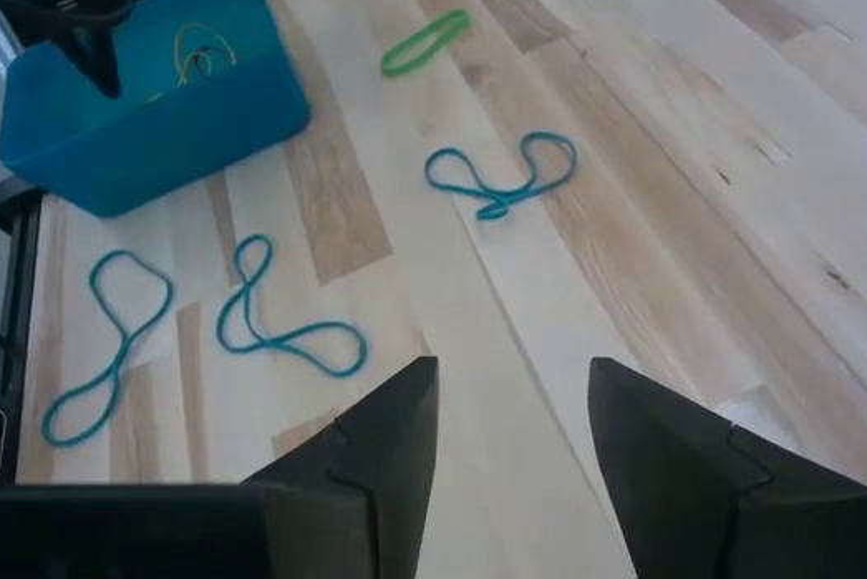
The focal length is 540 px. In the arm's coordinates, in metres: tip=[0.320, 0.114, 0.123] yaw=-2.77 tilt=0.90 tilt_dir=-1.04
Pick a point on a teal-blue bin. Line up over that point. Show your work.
Teal-blue bin: at (106, 150)
Where the gripper would land: (557, 492)
Error right in the image ≈ -0.255 m
Error up in the image ≈ 0.196 m
Image right, in the arm's axes = (cos(yaw), sin(yaw)) = (cos(-2.77), sin(-2.77)) = (-0.932, -0.363)
Image up, in the arm's axes = (-sin(yaw), cos(yaw)) = (0.363, -0.932)
Move = error right × image right + error up × image up = -0.255 × (-0.932, -0.363) + 0.196 × (0.363, -0.932) = (0.309, -0.090) m
Target = tip + move = (0.320, 0.114) + (0.309, -0.090) = (0.629, 0.024) m
Length of the move = √(0.309² + (-0.090)²) = 0.322 m
Already lined up (within 0.02 m)? 0.322 ≥ 0.02, so no
